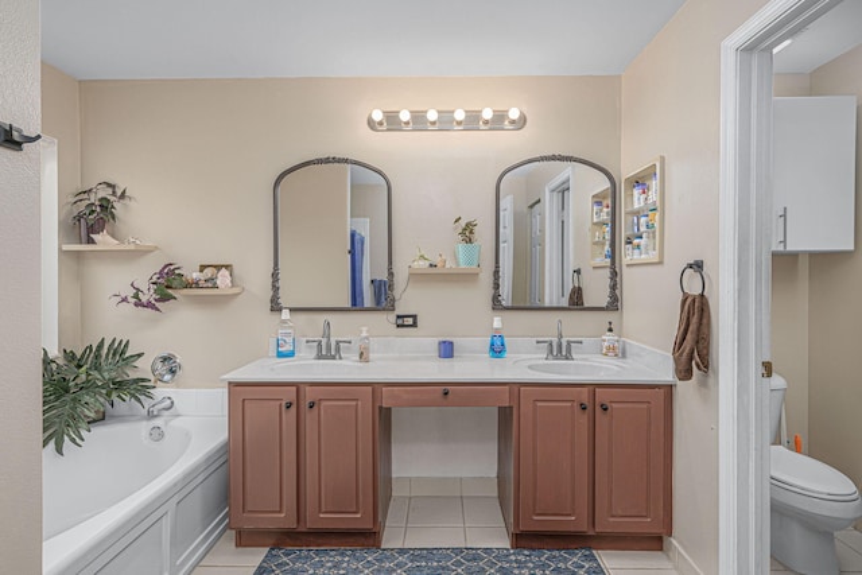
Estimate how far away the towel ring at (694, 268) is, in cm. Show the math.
Edges: (701, 259), (701, 294)
True size ≈ 13.9 cm
Apparent size = 294 − 259 = 35 px
Focal length ≈ 520 px
Distance from the camera = focal length × true size / apparent size = 520 × 13.9 / 35 = 206.5 cm
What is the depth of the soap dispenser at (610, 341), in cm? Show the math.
Edges: (610, 320), (610, 356)
True size ≈ 19.8 cm
Apparent size = 356 − 320 = 36 px
Distance from the camera = focal length × true size / apparent size = 520 × 19.8 / 36 = 286.0 cm
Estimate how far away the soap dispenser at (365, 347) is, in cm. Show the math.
Edges: (364, 326), (364, 362)
True size ≈ 19.2 cm
Apparent size = 362 − 326 = 36 px
Distance from the camera = focal length × true size / apparent size = 520 × 19.2 / 36 = 277.3 cm
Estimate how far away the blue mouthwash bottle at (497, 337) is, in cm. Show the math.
Edges: (497, 316), (497, 358)
True size ≈ 23.3 cm
Apparent size = 358 − 316 = 42 px
Distance from the camera = focal length × true size / apparent size = 520 × 23.3 / 42 = 288.5 cm
